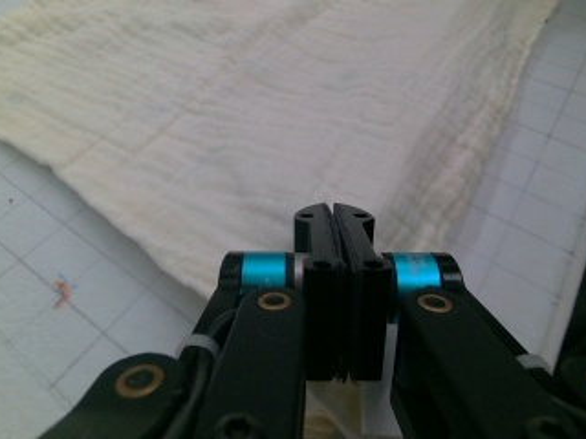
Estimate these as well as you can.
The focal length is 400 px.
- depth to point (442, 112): 19.7 cm
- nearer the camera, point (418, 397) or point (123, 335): point (418, 397)
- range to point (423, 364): 6.3 cm
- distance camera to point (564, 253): 15.1 cm
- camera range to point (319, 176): 17.0 cm
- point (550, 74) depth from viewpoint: 22.1 cm
